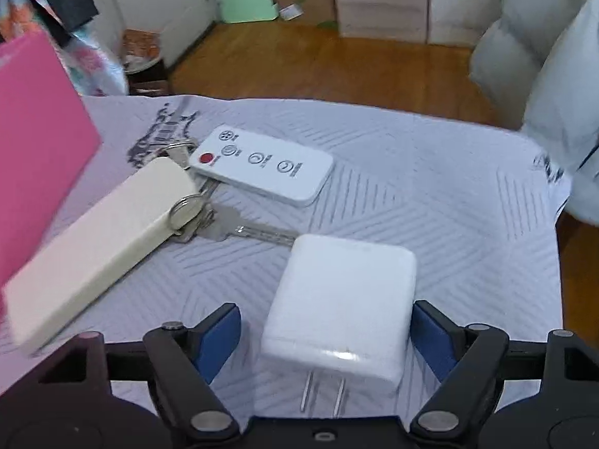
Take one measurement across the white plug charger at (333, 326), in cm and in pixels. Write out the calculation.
Actual size ≈ 5.2 cm
Opposite edges: (268, 317), (407, 336)
Size in pixels = √((407 - 268)² + (336 - 317)²) = 140 px
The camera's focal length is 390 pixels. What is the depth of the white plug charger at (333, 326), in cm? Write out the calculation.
Depth = focal length × actual size / size in pixels = 390 × 5.2 / 140 = 14.5 cm
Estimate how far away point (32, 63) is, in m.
0.181
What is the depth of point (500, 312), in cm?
15.6
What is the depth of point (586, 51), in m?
0.377
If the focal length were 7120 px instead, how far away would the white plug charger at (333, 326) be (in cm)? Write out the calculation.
Depth = focal length × actual size / size in pixels = 7120 × 5.2 / 140 = 264.5 cm
